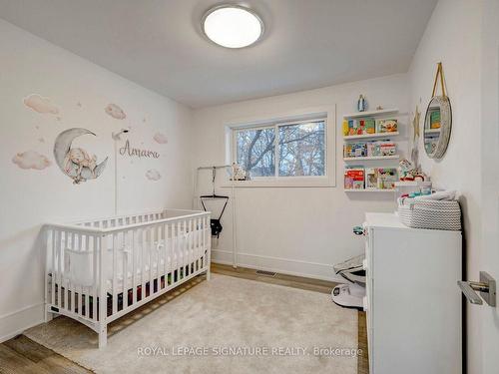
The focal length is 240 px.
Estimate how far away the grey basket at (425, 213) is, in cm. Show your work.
Endpoints: (397, 211), (461, 215)
Physical size ≈ 31.4 cm
Size in the image = √((461 - 397)² + (215 - 211)²) = 64 px
Distance = focal length · physical size / size in the image = 240 · 31.4 / 64 = 117.8 cm
